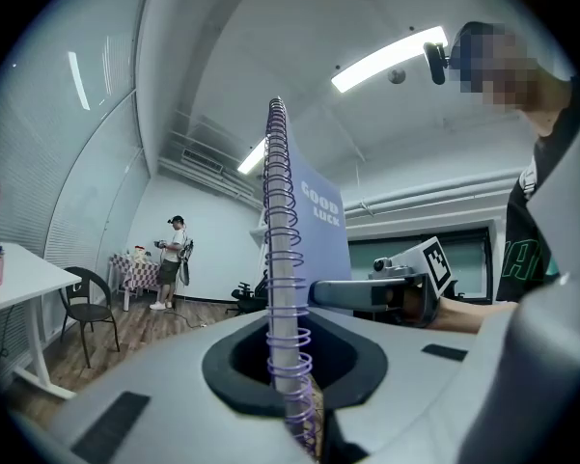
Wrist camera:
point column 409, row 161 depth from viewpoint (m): 1.68
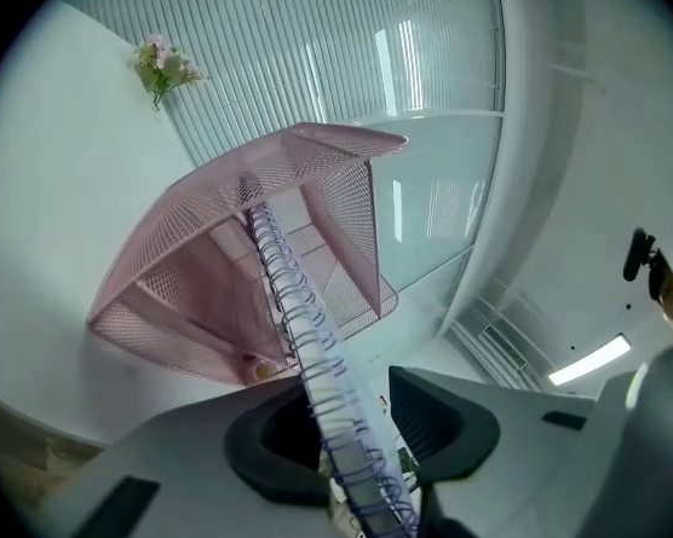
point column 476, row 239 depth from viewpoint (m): 1.21
